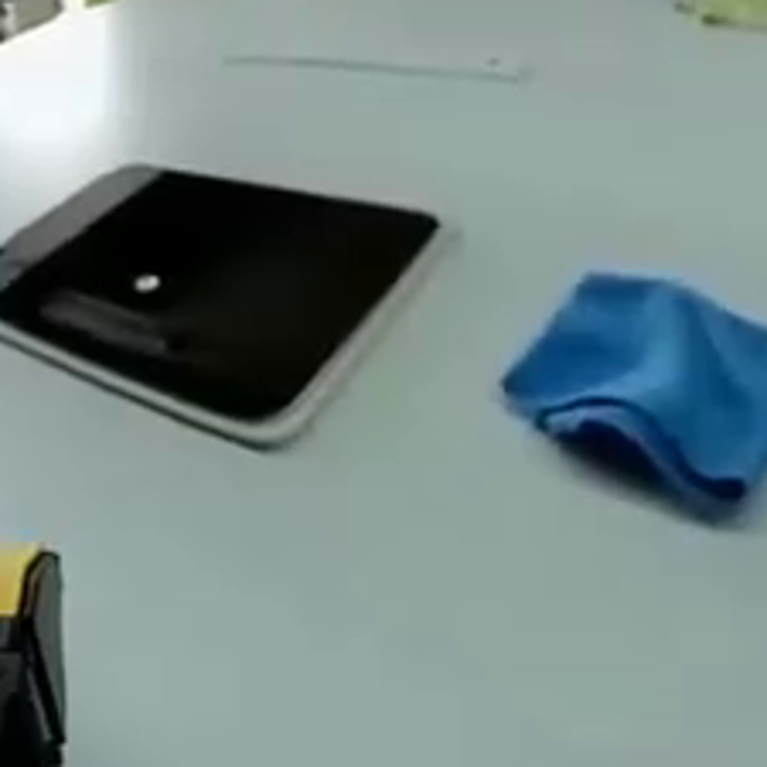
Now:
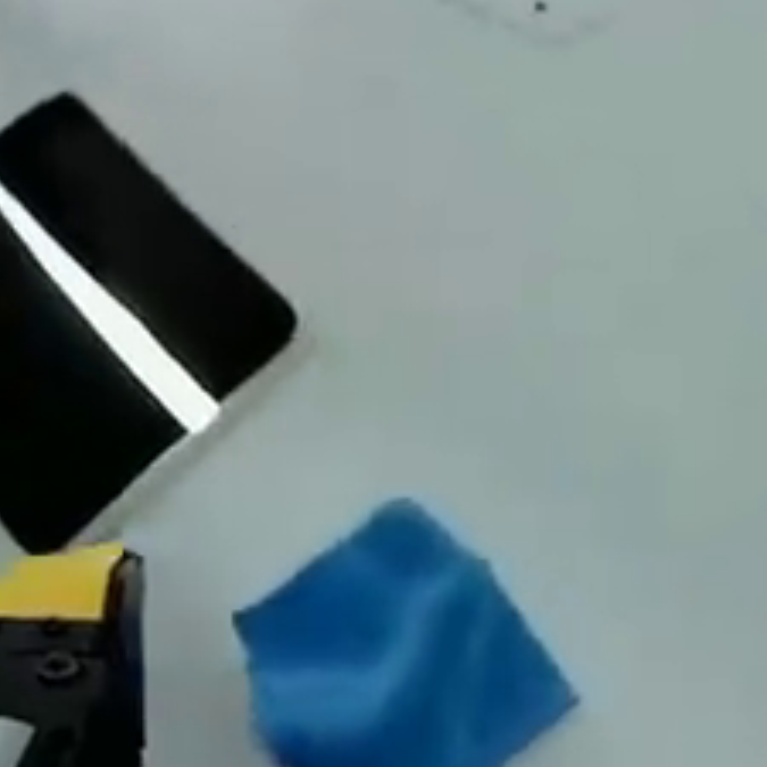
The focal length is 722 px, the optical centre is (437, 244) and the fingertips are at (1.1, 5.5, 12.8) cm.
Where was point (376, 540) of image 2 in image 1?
[592, 293]
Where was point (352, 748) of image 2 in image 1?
[667, 418]
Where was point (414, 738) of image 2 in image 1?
[713, 401]
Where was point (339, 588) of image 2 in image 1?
[579, 330]
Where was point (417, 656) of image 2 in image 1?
[677, 335]
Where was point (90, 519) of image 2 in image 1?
[314, 373]
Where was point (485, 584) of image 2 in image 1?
[690, 293]
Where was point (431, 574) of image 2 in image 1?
[646, 294]
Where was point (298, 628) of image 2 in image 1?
[564, 366]
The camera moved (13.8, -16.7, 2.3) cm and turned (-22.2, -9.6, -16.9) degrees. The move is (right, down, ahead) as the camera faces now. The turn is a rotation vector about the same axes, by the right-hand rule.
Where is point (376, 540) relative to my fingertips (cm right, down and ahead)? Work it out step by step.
Match in image 1: (592, 293)
Lens distortion: noticeable, but triangulation still works here
Without the rotation = (592, 293) rotated by (22.2, 9.6, 16.9) degrees = (753, 72)
Parallax in y = 72 - 540 = -468 px
Pixels from centre = 72 - 244 = -172 px
Depth = (focal length * move down - pixels from centre * move ahead) / parallax = (722 * (-16.7) - (-172) * 2.3) / (-468) = (-12057.4 - (-395.6)) / (-468) = -11661.8 / (-468) = 24.9 cm
Right of the camera ≈ -2.3 cm
Down from the camera ≈ 10.9 cm
Offset = (right, down, depth) - fingertips = (-2.3, 10.9, 24.9) - (1.1, 5.5, 12.8) = (-3.4, 5.4, 12.1) cm
Between the fingers? no
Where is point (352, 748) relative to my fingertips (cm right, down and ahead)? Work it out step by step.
Match in image 1: (667, 418)
Lens distortion: too large to triangulate
Depth ≈ 18.9 cm
Right of the camera ≈ -2.7 cm
Down from the camera ≈ 16.2 cm
Offset = (right, down, depth) - fingertips = (-2.7, 16.2, 18.9) - (1.1, 5.5, 12.8) = (-3.8, 10.7, 6.1) cm
Between the fingers? no
